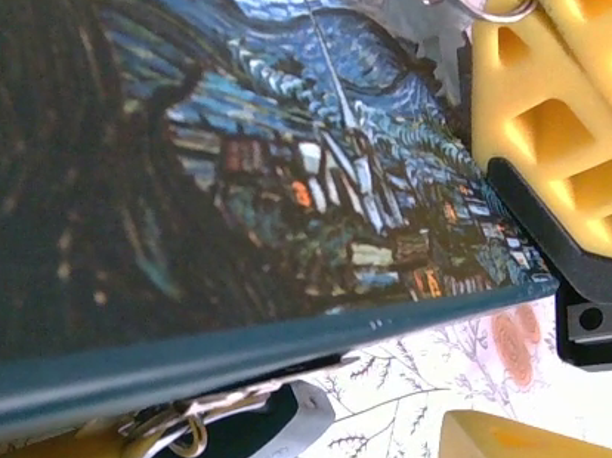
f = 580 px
Looking through the camera, the point at (119,454) is about 0.076 metres away.
Ranking the point at (590,142) and the point at (240,210) by depth, the farther comes out as the point at (590,142).
The camera sees the point at (453,256) at a depth of 0.079 metres.
Of the point at (414,86) and the point at (299,89), the more distant from the viewpoint is the point at (414,86).
The depth of the point at (395,285) is 0.064 metres.
